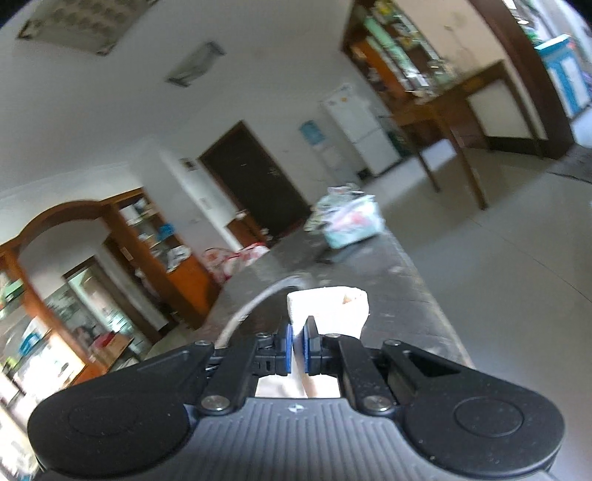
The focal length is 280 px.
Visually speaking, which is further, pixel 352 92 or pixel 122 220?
pixel 352 92

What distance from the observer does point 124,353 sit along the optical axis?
11.078 feet

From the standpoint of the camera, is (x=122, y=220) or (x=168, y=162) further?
(x=168, y=162)

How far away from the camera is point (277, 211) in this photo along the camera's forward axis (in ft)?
15.36

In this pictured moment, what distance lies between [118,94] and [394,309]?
123.96 inches

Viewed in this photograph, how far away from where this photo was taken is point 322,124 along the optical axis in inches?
155.69

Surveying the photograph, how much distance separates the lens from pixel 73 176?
2536 millimetres

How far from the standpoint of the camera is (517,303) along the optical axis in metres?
0.83

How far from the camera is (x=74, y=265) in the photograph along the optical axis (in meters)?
3.57

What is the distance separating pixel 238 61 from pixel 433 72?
9.331 ft

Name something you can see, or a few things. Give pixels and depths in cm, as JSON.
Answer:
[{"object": "fridge", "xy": [358, 130], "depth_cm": 359.0}]

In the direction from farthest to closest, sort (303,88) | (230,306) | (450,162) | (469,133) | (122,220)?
(303,88) → (122,220) → (450,162) → (469,133) → (230,306)

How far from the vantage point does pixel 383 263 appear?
46.3 centimetres

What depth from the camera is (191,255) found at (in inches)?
153.85

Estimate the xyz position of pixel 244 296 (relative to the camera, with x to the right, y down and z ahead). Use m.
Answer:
(-0.166, 0.128, 0.862)

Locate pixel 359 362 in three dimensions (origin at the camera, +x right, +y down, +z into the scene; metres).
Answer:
(0.019, 0.032, 0.076)

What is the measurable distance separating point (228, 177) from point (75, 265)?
3161mm

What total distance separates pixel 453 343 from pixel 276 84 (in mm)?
4550
